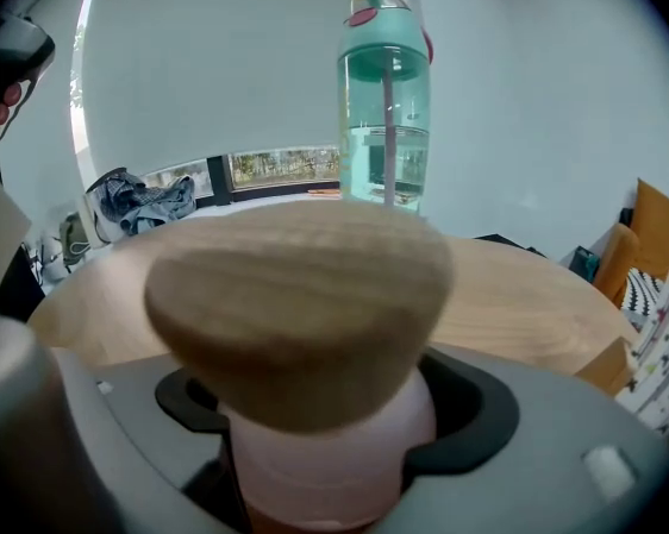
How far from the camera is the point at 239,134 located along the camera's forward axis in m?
0.581

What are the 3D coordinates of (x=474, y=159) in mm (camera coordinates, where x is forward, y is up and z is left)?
(744, 566, -771)

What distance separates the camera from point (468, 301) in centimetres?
13.7

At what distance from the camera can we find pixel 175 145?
20.34 inches

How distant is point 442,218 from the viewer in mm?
897

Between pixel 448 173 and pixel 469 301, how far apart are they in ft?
2.966

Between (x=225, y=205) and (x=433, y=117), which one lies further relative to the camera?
(x=225, y=205)

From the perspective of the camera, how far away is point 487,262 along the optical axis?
7.33 inches

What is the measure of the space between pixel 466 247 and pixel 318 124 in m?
0.756

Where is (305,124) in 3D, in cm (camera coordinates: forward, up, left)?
(62.0, 60.1, 11.8)

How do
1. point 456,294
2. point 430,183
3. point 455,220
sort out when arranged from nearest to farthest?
1. point 456,294
2. point 430,183
3. point 455,220

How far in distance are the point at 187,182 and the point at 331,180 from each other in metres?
0.747

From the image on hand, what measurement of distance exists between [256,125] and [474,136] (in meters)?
1.069

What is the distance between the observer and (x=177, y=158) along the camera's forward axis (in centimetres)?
55.4

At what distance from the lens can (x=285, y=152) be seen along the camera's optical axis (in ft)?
2.734

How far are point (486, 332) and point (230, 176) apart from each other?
1046 mm

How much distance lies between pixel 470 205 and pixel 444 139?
1.539 feet

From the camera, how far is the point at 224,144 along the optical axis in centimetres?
58.5

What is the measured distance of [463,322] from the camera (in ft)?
0.390

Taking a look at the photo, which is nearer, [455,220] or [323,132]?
[323,132]

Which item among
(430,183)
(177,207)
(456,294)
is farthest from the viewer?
(430,183)

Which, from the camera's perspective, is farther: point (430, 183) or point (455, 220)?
point (455, 220)

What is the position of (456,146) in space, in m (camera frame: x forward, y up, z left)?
(0.678, 0.575, -0.606)
